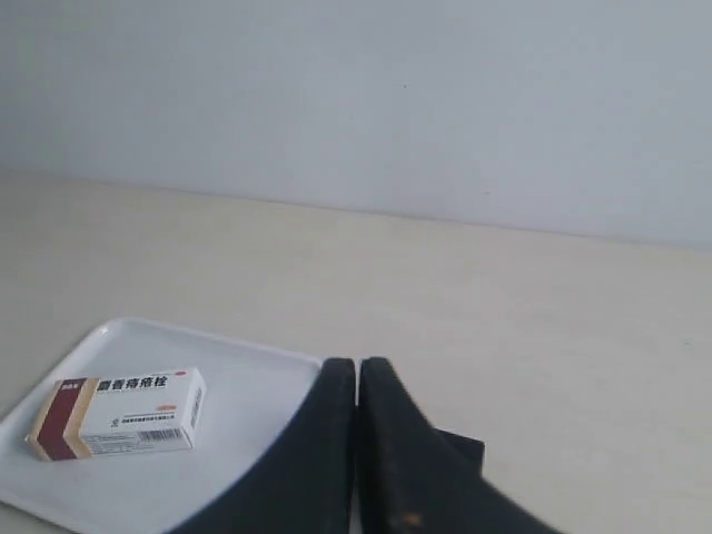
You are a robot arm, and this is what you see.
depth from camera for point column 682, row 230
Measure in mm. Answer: about 571 mm
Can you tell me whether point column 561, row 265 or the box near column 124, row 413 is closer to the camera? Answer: the box near column 124, row 413
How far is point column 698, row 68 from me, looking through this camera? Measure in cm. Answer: about 46.7 cm
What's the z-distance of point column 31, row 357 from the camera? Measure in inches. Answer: about 21.6 in
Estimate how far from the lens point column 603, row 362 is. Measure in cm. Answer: about 47.7 cm
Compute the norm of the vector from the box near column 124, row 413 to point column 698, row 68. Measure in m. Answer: about 0.552 m
